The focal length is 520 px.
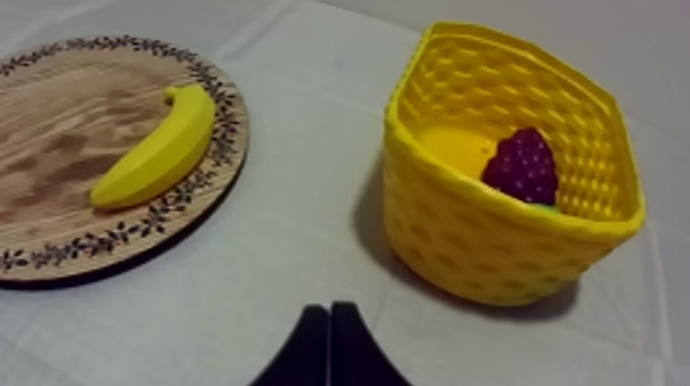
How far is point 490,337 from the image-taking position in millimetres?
317

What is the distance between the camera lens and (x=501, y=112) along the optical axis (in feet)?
1.478

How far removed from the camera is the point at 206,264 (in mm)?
317

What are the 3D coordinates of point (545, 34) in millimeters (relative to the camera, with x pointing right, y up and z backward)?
(250, 199, -585)

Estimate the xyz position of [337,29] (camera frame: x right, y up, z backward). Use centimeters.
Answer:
(-0.9, 19.2, -58.1)

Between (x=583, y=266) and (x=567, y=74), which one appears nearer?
(x=583, y=266)

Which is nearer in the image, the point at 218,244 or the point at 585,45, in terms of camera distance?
the point at 218,244

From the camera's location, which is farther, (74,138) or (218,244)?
(74,138)

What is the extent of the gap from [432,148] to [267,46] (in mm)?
212

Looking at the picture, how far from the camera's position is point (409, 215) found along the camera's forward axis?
0.306m

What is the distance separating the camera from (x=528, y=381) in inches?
11.67

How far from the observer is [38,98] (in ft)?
1.312

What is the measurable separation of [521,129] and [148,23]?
0.410 m

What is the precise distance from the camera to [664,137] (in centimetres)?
58.3

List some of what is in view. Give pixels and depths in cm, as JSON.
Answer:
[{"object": "round wooden board", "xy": [9, 165], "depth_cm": 33.7}, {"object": "yellow basket", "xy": [487, 237], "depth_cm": 27.9}, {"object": "toy banana", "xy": [156, 149], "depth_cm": 32.5}]

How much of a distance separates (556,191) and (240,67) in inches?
12.31

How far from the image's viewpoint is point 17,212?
0.307 m

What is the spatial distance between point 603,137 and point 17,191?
1.527ft
